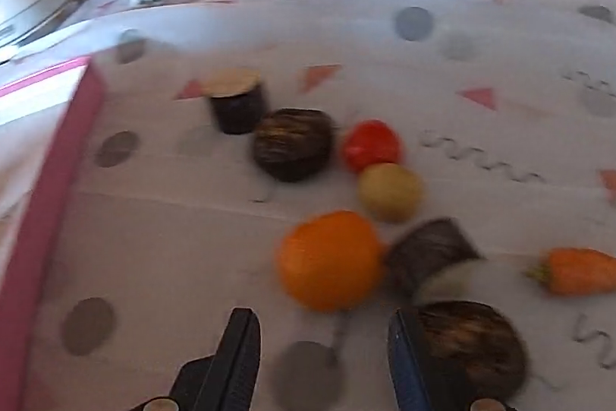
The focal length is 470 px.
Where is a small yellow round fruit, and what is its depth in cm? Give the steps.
Location: (390, 192)
Edge pixels: (358, 192), (423, 192)
Apparent span = 423 − 358 = 65 px
Physical span ≈ 2.9 cm
Distance from the camera = focal length × physical span / apparent span = 470 × 2.9 / 65 = 21.0 cm
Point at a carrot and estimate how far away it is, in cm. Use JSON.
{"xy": [567, 271], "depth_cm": 16.5}
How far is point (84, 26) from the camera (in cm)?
34.8
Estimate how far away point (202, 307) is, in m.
0.193
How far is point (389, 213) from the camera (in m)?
0.204
